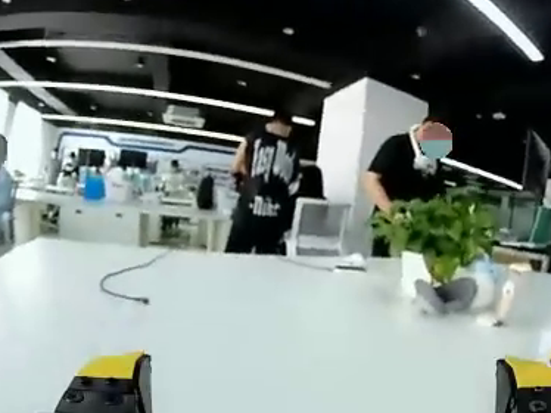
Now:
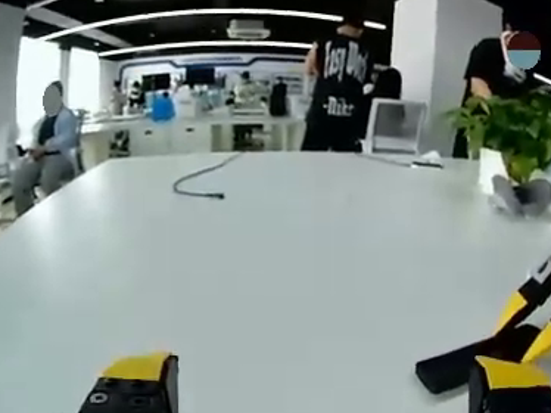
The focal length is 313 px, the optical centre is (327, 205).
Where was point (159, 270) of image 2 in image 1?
hidden
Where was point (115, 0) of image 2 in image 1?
[65, 63]
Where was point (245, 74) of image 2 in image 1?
[175, 162]
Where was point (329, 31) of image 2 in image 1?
[259, 126]
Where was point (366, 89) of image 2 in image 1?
[291, 189]
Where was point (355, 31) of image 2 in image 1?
[284, 129]
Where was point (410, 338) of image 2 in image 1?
out of view
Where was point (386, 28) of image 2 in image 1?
[315, 125]
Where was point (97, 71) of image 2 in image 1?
[39, 133]
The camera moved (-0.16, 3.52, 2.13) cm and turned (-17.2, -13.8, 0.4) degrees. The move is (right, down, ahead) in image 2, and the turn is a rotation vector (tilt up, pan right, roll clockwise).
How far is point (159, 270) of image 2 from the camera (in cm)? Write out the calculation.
In image 1: hidden, so can't triangulate
Estimated depth ≈ 34.8 cm
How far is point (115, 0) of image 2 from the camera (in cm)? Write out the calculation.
In image 1: (65, 63)
Lens distortion: too large to triangulate
Estimated depth ≈ 315.5 cm
